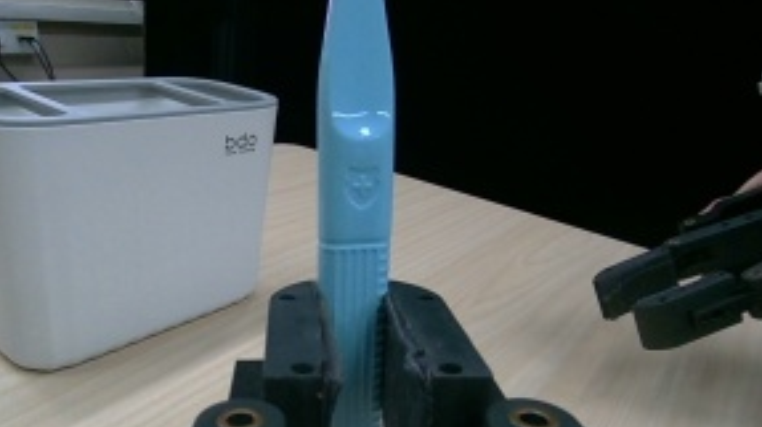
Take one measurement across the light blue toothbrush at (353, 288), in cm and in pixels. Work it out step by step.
Physical size ≈ 1.0 cm
Opposite edges: (318, 288), (385, 289)
Size in pixels = √((385 − 318)² + (289 − 288)²) = 67 px
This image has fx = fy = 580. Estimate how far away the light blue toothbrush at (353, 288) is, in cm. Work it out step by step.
Distance = focal length × physical size / size in pixels = 580 × 1.0 / 67 = 8.7 cm
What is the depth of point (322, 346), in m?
0.08
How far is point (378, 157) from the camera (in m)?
0.08
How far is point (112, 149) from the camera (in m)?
0.23
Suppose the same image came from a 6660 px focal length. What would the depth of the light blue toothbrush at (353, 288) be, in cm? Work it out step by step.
Distance = focal length × physical size / size in pixels = 6660 × 1.0 / 67 = 99.4 cm
